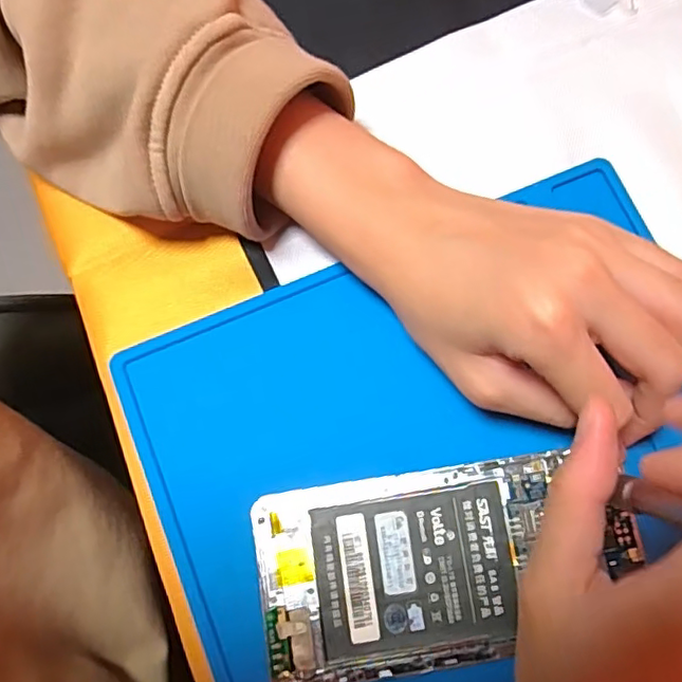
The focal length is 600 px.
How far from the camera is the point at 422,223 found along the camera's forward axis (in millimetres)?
220

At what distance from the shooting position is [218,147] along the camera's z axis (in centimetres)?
22.4

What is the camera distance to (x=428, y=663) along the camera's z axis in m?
0.203

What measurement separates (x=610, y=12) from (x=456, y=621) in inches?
11.01

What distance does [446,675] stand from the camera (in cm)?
20.2

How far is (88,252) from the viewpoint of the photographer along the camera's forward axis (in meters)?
0.278

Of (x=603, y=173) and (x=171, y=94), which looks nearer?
(x=171, y=94)

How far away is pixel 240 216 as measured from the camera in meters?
0.239

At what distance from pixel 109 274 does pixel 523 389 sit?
0.182m

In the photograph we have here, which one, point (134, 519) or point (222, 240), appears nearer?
point (222, 240)

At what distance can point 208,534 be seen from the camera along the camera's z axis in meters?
0.237

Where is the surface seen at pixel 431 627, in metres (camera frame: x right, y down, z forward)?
(0.033, 0.106, 0.206)

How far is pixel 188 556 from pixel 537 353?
0.154m

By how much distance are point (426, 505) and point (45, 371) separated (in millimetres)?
375

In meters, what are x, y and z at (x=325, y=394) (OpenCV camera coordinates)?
(-0.005, 0.024, 0.251)

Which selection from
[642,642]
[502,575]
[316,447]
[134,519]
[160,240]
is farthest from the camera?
[134,519]

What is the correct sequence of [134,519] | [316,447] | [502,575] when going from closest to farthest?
[502,575], [316,447], [134,519]

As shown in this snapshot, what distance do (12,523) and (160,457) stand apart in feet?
0.320

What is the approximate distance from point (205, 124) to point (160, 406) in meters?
0.110

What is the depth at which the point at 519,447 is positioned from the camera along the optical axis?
0.733 ft

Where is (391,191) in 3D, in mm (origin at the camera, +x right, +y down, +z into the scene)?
(20, -53, 225)

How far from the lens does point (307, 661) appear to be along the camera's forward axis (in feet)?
0.683

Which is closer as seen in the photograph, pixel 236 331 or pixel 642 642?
pixel 642 642
